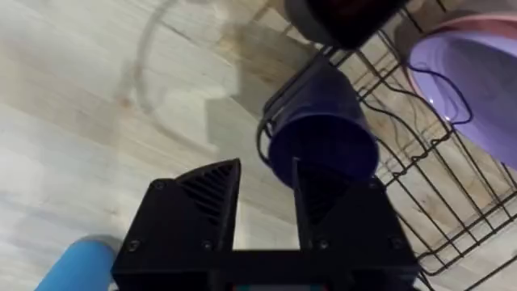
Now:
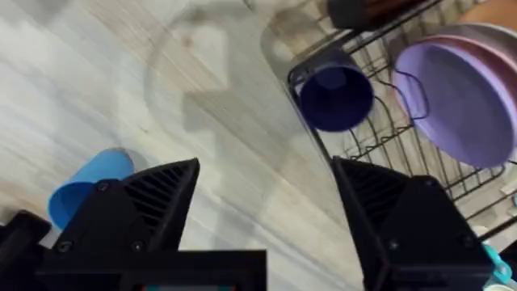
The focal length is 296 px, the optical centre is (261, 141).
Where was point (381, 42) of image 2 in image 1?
[382, 35]
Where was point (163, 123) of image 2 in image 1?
[130, 199]
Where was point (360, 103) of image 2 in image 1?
[362, 145]
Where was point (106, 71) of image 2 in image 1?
[44, 160]
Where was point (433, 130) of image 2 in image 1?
[482, 135]
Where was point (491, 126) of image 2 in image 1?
out of view
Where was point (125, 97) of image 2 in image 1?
[77, 182]
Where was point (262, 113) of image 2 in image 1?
[245, 161]
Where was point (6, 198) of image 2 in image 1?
out of view
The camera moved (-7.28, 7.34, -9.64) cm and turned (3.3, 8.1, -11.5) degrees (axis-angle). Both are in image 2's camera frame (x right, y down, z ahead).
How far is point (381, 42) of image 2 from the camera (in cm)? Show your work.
In image 1: (382, 35)
Lens distortion: small
With the camera's turn undone = (382, 35) rotated by (-3.3, -8.1, 11.5) degrees = (350, 79)
Shift in y = 79 - 42 = 37 px
Pixels from centre = 79 - 141 = -62 px
Depth = (focal length * move down - pixels from centre * move ahead) / shift = (296 * 7.34 - (-62) * (-9.64)) / 37 = (2172.64 - 597.68) / 37 = 1574.96 / 37 = 42.6 cm
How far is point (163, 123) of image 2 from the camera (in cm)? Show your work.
In image 1: (130, 199)
Lens distortion: small
With the camera's turn undone = (130, 199) rotated by (-3.3, -8.1, 11.5) degrees = (63, 188)
Shift in x = 63 - 163 = -100 px
Pixels from centre = 63 - 261 = -198 px
Depth = (focal length * move right - pixels from centre * move ahead) / shift = (296 * (-7.28) - (-198) * (-9.64)) / (-100) = (-2154.88 - 1908.72) / (-100) = -4063.6 / (-100) = 40.6 cm
